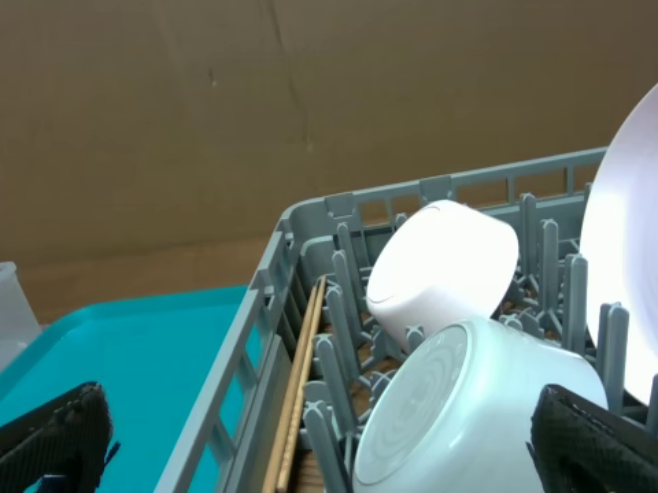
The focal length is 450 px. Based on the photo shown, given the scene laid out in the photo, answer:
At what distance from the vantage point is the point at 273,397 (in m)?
0.294

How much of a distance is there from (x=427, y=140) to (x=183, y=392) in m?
0.412

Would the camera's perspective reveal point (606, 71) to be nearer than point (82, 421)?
No

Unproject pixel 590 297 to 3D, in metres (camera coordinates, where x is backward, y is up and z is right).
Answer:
(-0.295, -0.034, 0.172)

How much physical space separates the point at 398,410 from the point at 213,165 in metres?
0.505

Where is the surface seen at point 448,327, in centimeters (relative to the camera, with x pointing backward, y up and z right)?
(-22.3, -4.1, 6.0)

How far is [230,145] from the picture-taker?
615 millimetres

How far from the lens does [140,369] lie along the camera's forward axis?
430 mm

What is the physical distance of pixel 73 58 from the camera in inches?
23.15

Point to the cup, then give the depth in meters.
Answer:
(474, 403), 0.170 meters

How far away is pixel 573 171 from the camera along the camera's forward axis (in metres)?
0.413

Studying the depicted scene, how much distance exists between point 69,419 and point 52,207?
2.493ft

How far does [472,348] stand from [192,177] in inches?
21.51

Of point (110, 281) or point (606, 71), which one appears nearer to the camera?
point (606, 71)

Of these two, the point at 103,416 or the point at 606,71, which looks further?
the point at 606,71

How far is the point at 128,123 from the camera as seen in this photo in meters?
0.622

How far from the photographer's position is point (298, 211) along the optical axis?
0.449m

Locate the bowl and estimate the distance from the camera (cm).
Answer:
(442, 274), 28.3 cm

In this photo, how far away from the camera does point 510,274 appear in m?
0.275
